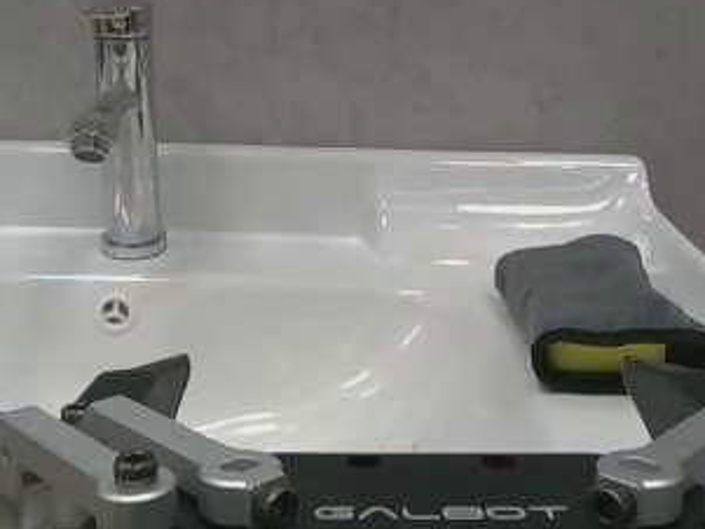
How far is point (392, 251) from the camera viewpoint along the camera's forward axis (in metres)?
0.716

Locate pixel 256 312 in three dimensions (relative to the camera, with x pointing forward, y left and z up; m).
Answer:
(0.665, 0.069, -0.033)

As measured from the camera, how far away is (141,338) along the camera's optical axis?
2.197ft

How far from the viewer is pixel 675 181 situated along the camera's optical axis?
77.4 centimetres

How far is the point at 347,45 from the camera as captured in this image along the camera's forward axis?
72.9 centimetres

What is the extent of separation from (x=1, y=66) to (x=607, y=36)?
49.4cm

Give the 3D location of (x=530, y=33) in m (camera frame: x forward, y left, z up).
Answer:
(0.728, -0.144, 0.187)

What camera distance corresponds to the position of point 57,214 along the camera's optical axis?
742 millimetres

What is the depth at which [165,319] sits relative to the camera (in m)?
0.669

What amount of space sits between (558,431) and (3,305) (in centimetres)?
40.5

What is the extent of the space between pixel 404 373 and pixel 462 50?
276 mm

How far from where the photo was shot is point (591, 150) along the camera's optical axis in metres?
0.763

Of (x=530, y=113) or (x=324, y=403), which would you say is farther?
(x=530, y=113)

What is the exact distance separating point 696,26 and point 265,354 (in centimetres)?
43.2

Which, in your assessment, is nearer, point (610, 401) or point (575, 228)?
point (610, 401)

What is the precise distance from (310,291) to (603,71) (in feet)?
0.997

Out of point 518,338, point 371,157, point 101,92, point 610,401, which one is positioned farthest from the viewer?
point 371,157

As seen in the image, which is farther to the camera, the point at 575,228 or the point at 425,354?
the point at 575,228

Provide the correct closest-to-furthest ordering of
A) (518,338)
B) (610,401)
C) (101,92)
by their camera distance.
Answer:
(610,401), (518,338), (101,92)

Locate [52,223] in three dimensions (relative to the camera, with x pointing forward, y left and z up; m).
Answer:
(0.744, 0.242, 0.034)

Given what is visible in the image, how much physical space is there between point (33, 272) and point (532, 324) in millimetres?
370

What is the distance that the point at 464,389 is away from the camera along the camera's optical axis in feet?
1.846

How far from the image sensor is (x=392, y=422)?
60.6 centimetres
